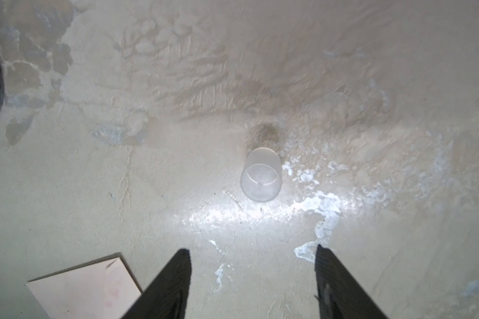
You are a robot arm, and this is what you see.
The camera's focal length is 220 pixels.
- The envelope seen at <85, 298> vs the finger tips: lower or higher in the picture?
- Lower.
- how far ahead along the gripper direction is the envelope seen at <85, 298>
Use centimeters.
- 5.8 cm.
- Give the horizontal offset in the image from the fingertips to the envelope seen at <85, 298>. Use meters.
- 0.153 m to the left.
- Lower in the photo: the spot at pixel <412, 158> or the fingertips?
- The fingertips.
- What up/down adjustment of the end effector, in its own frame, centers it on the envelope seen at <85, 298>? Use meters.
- 0.126 m down.
